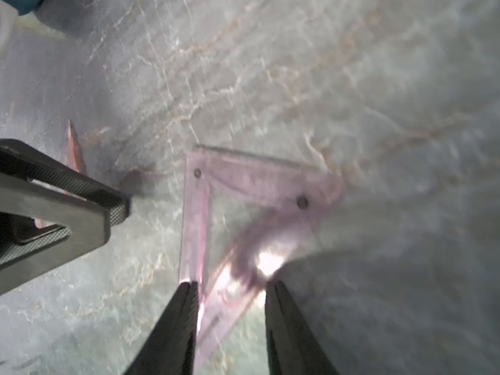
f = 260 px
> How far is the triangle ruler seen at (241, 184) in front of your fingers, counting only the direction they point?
28 millimeters
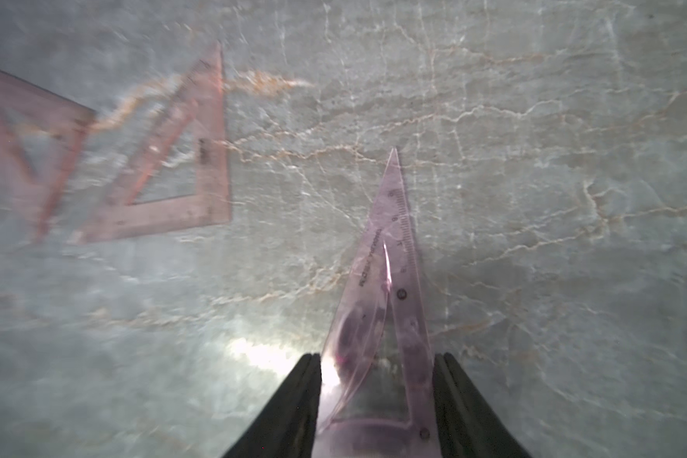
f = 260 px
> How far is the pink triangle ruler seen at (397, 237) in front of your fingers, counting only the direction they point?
36 millimeters
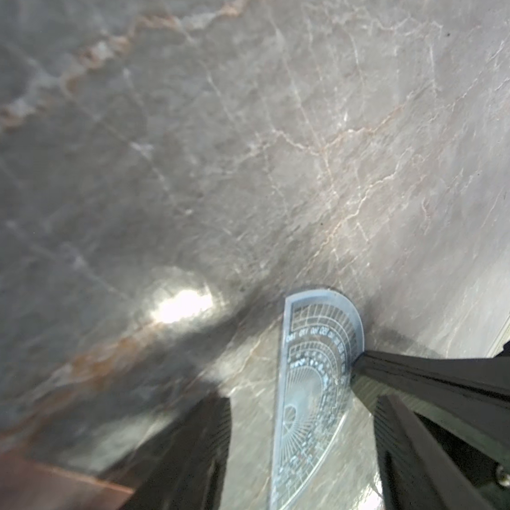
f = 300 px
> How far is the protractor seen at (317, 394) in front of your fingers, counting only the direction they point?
29 millimeters
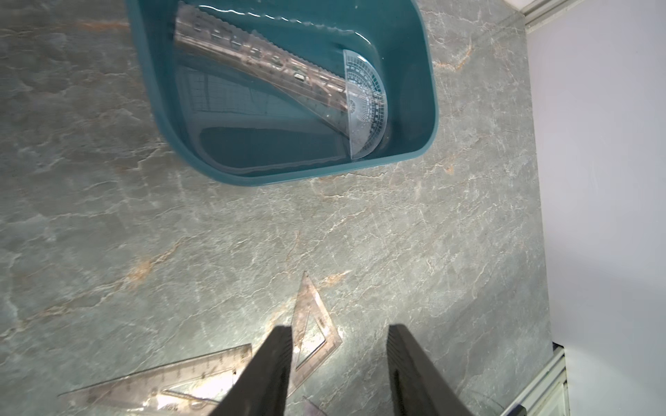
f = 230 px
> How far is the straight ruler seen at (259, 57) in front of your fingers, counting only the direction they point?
178 millimeters
